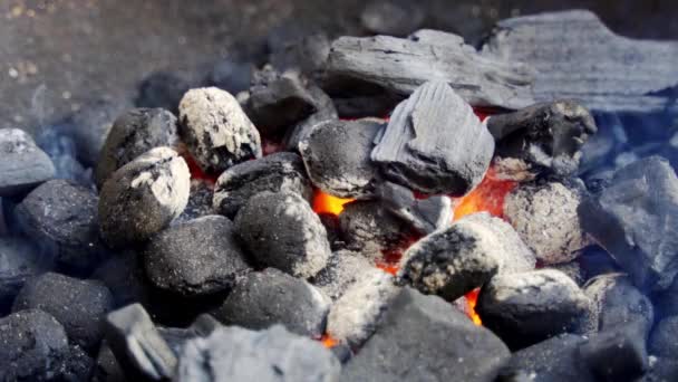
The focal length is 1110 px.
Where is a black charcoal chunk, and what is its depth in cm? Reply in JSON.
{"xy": [435, 143], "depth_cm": 56.6}
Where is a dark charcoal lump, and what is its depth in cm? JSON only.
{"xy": [275, 304], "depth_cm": 51.7}
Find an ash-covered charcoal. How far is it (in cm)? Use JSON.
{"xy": [424, 66], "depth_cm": 63.8}
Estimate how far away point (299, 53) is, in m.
0.72
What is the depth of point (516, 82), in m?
0.67
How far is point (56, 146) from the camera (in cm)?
67.9
